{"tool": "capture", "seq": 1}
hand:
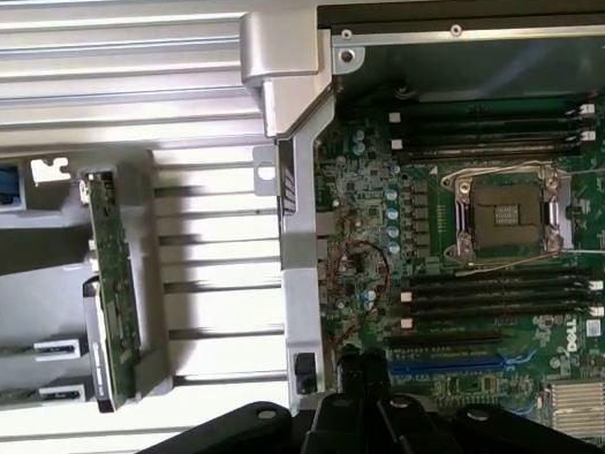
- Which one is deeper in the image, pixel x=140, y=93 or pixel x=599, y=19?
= pixel x=140, y=93
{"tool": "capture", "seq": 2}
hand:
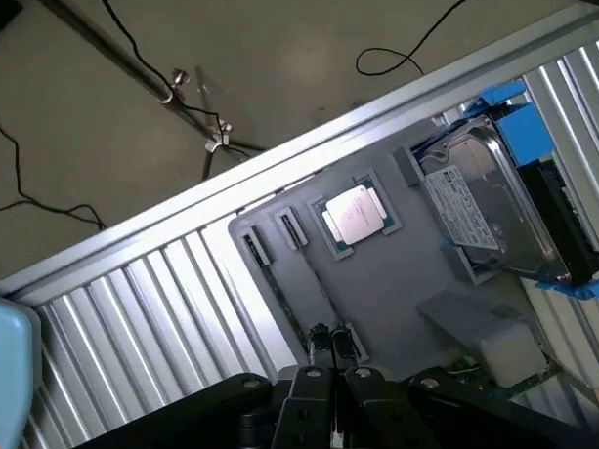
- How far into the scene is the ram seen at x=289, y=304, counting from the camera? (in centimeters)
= 34.1
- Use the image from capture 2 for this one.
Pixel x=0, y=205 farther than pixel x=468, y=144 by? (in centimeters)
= 99.9
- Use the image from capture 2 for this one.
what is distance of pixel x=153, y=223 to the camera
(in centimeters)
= 35.2
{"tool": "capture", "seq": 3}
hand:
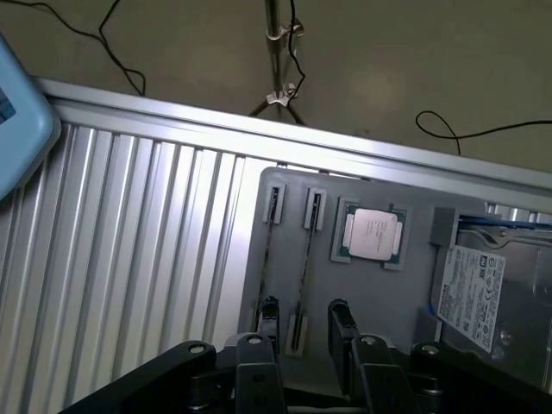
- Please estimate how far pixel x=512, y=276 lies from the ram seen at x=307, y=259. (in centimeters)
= 15.5
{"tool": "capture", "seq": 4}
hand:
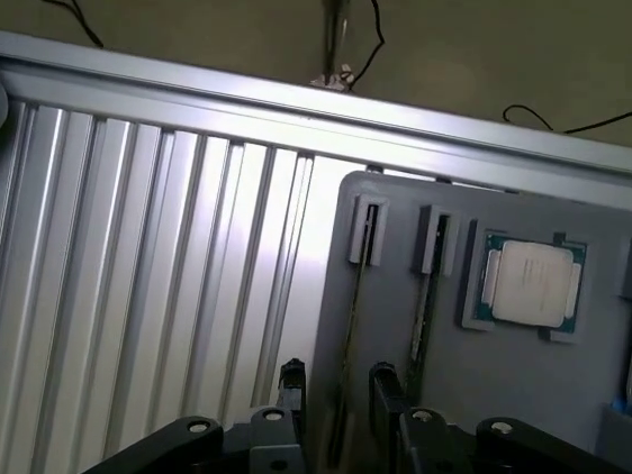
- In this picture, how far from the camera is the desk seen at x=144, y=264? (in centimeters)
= 24.8
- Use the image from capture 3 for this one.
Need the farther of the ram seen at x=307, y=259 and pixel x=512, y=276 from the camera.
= ram seen at x=307, y=259
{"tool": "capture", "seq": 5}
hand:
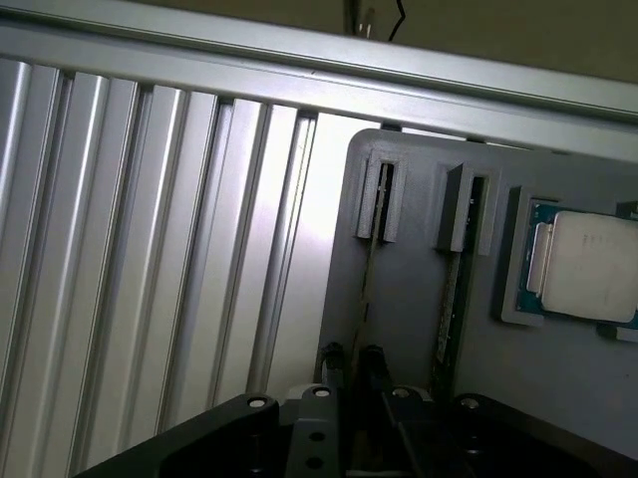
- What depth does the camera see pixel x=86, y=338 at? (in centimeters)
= 18.7
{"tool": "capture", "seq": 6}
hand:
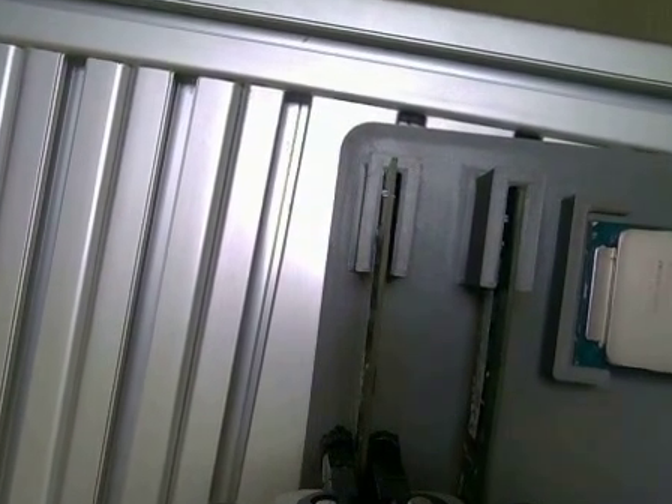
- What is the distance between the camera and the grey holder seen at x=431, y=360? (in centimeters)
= 19.5
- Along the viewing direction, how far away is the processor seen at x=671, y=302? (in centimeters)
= 18.1
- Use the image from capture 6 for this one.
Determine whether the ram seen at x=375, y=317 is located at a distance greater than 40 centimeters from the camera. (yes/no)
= no
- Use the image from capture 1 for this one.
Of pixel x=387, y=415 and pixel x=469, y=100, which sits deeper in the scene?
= pixel x=469, y=100
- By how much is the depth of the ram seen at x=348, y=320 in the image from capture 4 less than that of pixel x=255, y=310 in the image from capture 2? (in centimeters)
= 10.3
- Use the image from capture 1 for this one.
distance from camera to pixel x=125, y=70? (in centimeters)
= 38.1
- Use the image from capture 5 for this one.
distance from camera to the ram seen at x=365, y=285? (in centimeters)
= 17.3
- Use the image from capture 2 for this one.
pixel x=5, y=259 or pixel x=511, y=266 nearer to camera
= pixel x=511, y=266
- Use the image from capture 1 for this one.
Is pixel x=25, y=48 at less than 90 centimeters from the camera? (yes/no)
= yes
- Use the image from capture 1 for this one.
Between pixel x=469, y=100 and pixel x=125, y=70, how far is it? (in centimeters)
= 27.9
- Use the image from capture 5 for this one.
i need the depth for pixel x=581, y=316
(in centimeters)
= 15.8
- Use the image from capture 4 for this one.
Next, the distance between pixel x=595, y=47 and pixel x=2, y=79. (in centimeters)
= 133.9
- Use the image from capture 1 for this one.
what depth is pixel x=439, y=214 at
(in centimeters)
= 35.2
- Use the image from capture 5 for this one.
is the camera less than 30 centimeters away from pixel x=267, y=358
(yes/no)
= yes
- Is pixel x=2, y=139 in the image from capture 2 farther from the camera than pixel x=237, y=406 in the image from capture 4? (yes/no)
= yes
